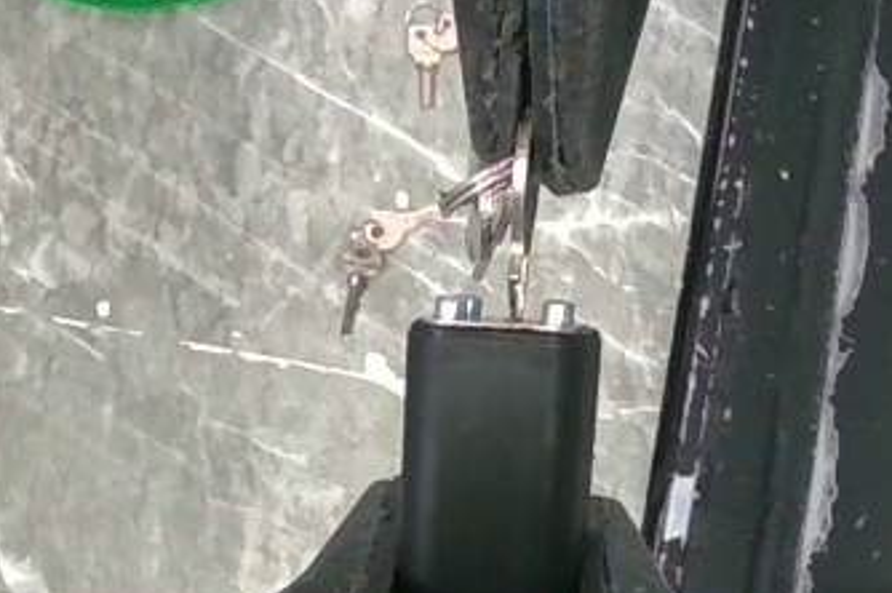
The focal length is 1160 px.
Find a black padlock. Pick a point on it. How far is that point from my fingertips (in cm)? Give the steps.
Where the fingertips would meet: at (510, 517), depth ≈ 14.9 cm
Black padlock: at (498, 458), depth ≈ 10.8 cm
Ahead = object depth − fingertip depth = 10.8 − 14.9 = -4.1 cm
Right of the fingertips ≈ 0.0 cm
Down from the fingertips ≈ -1.0 cm
Total distance = √(ahead² + right² + down²) = √((-4.1)² + 0.0² + (-1.0)²) = 4.2 cm
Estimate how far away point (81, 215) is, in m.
0.526
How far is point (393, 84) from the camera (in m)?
0.545
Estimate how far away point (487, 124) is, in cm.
11.9
